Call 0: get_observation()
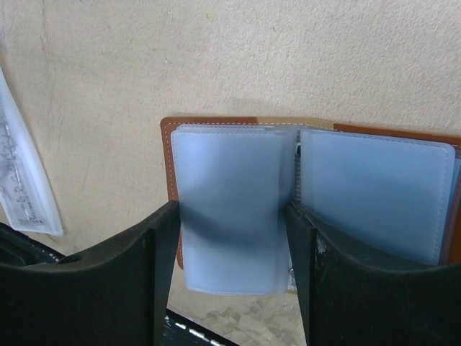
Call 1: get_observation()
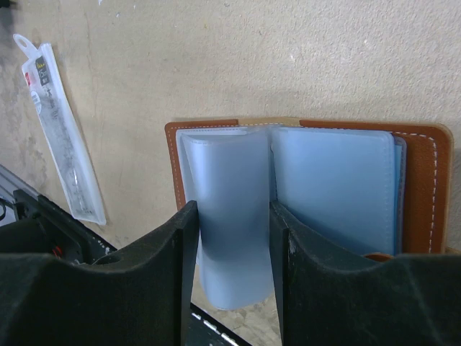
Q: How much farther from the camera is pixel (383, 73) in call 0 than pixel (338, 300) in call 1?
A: 0.066 meters
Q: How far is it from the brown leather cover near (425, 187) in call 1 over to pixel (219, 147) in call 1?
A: Around 0.082 meters
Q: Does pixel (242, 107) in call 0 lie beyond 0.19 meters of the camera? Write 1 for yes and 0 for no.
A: 0
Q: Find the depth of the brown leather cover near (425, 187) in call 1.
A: Around 0.107 meters
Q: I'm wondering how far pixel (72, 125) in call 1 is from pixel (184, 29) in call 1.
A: Around 0.165 meters
